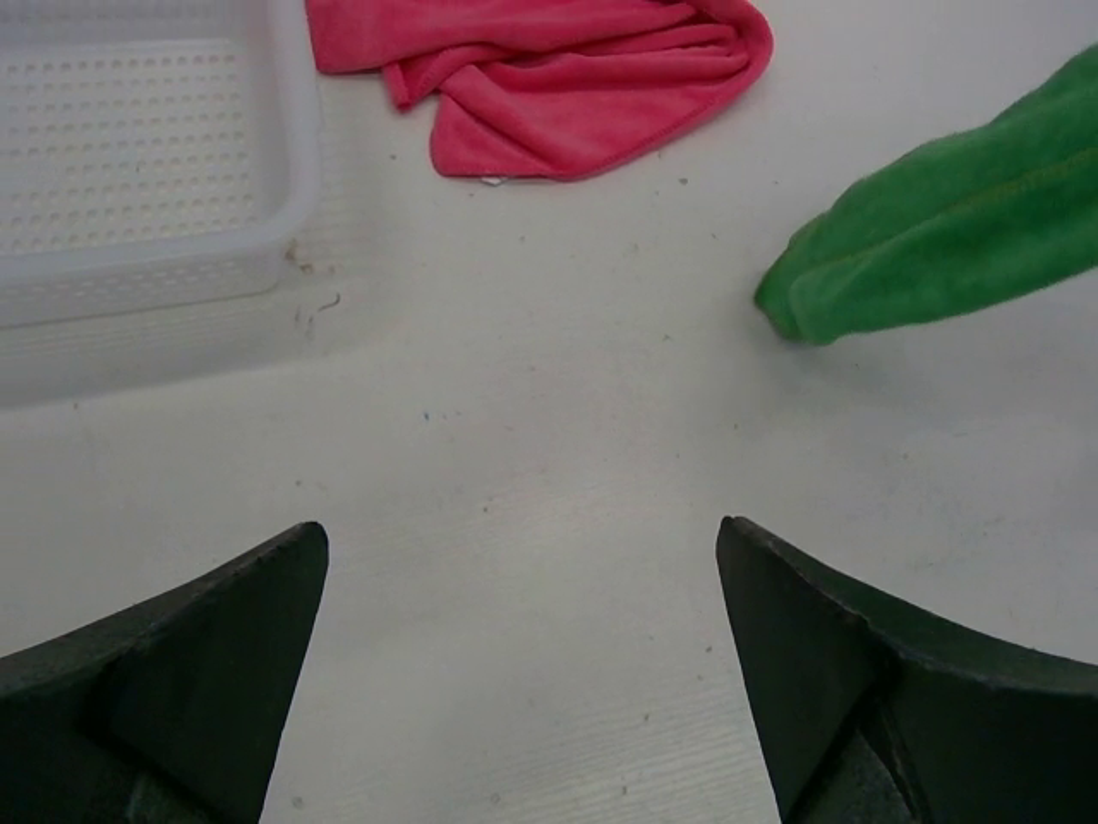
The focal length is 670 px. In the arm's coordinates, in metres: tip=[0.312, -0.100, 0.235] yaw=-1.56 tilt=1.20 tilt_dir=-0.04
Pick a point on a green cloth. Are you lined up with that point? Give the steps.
Green cloth: pixel (982, 218)
Spot straight below the gripper: (479, 609)
Gap right in the image ≈ 0.210 m
Gap up in the image ≈ 0.157 m
Image right, in the arm's axes = (cos(yaw), sin(yaw)) = (cos(-1.56), sin(-1.56)) = (0.011, -1.000)
Image up, in the arm's axes = (-sin(yaw), cos(yaw)) = (1.000, 0.011)
Move = gap right × image right + gap up × image up = 0.210 × (0.011, -1.000) + 0.157 × (1.000, 0.011) = (0.159, -0.208) m
Goal = tip + move = (0.312, -0.100) + (0.159, -0.208) = (0.471, -0.308) m
Length of the move = √(0.159² + (-0.208)²) = 0.262 m
Lined up (within 0.02 m)? 0.262 ≥ 0.02, so no
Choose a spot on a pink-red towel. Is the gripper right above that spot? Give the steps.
Pink-red towel: pixel (558, 90)
Spot straight below the gripper: (479, 609)
Gap right in the image ≈ 0.040 m
Gap up in the image ≈ 0.353 m
Image right, in the arm's axes = (cos(yaw), sin(yaw)) = (cos(-1.56), sin(-1.56)) = (0.011, -1.000)
Image up, in the arm's axes = (-sin(yaw), cos(yaw)) = (1.000, 0.011)
Move = gap right × image right + gap up × image up = 0.040 × (0.011, -1.000) + 0.353 × (1.000, 0.011) = (0.353, -0.036) m
Goal = tip + move = (0.312, -0.100) + (0.353, -0.036) = (0.665, -0.136) m
Length of the move = √(0.353² + (-0.036)²) = 0.355 m
Lined up (within 0.02 m)? 0.355 ≥ 0.02, so no
